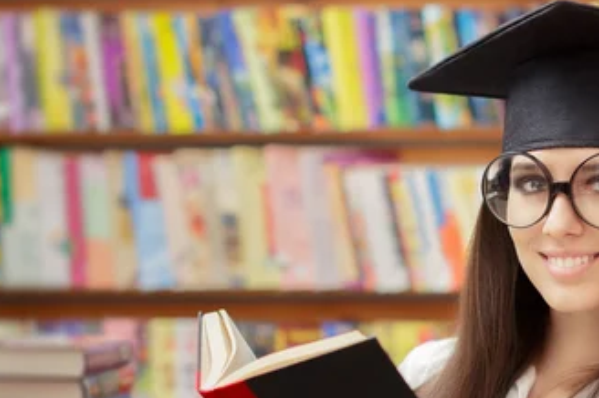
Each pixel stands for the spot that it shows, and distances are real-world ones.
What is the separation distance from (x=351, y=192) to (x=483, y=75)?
1.10 meters

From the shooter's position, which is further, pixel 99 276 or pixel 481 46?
pixel 99 276

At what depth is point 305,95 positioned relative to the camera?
2.64 metres

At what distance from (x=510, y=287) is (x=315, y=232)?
43.1 inches

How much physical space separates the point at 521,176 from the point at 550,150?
59mm

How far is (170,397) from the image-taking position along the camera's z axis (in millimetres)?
2636

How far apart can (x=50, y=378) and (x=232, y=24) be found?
1.44 m

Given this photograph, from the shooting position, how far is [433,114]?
260cm

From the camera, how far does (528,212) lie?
1.35 meters

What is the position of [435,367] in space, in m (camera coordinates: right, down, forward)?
(0.23, 0.29, 1.69)

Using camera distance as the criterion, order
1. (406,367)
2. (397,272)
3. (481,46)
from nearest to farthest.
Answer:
(481,46), (406,367), (397,272)

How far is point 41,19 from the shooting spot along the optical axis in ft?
8.96

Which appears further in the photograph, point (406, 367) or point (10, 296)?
point (10, 296)

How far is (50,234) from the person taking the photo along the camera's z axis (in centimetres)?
272

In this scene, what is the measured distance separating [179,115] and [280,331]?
2.06 feet

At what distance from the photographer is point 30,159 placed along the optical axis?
8.99 ft

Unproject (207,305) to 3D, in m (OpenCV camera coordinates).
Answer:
(-0.26, 0.30, 2.82)

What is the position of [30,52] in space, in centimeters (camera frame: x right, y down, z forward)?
(-72, -39, 273)

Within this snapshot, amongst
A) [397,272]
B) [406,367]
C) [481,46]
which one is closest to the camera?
[481,46]

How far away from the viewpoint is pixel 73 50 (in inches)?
107

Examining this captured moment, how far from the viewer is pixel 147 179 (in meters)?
2.68

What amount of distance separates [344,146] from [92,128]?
68cm
